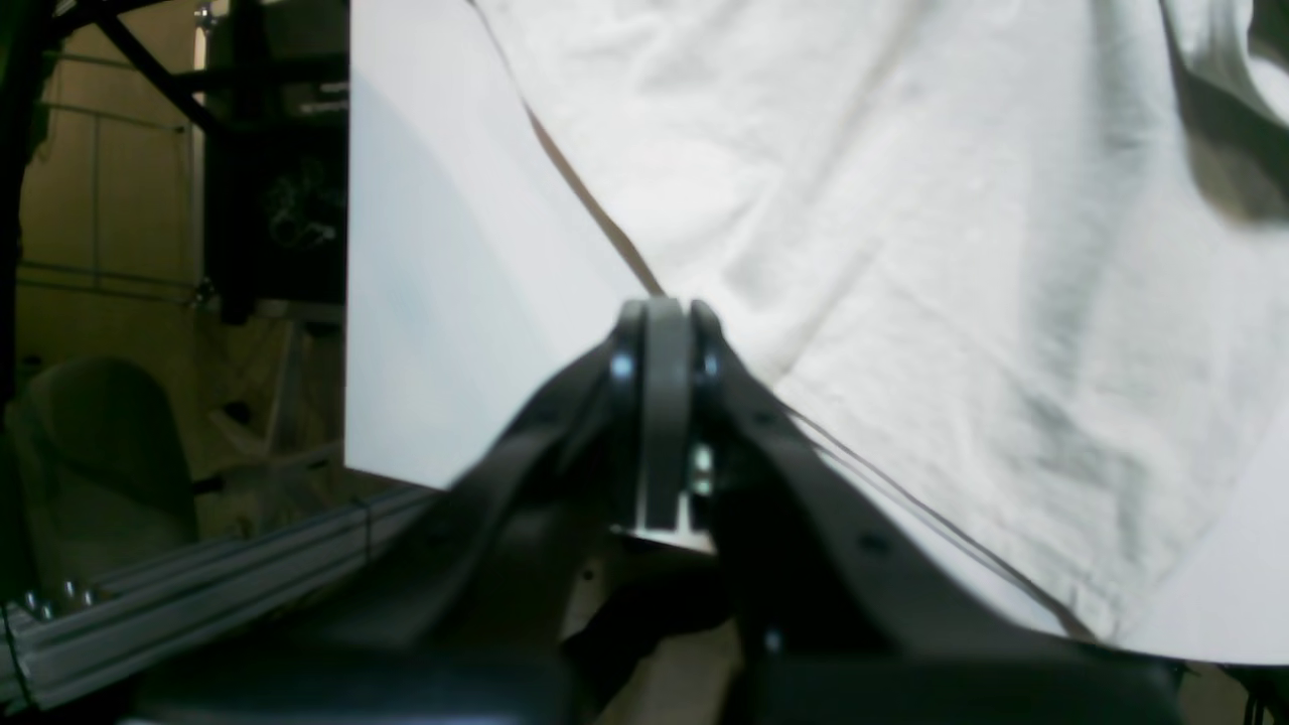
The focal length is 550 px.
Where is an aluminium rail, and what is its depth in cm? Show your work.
Position in the image: (202, 594)
Edges: (199, 544), (226, 630)
Size in pixels = sqrt((226 - 199)**2 + (630 - 544)**2) = 90 px
Actual size ~ 7.4 cm
Distance = focal length * actual size / size in pixels = 550 * 7.4 / 90 = 45.2 cm
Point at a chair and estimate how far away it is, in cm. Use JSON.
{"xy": [102, 454], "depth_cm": 76.1}
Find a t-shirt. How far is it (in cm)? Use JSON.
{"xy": [906, 253], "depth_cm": 17.0}
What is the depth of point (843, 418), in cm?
18.2
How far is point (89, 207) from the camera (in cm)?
134.8
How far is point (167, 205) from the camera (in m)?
1.353
